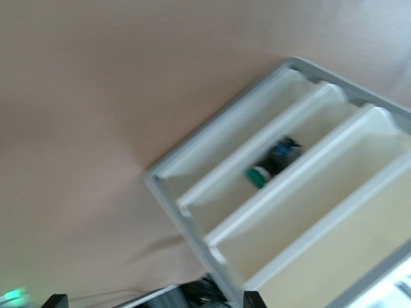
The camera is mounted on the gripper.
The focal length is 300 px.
How much does the wrist need to advance for the fingertips to be even with the button located at x=272, y=161? Report lengths in m. Just the number. Answer: 0.247
Should the TCP slide left or right to align with the button located at x=272, y=161? Answer: right
To aim straight at the button located at x=272, y=161, how far up or down in the gripper frame should the gripper travel? Report lengths in m. Just the number. Positive means up. Answer: 0.076
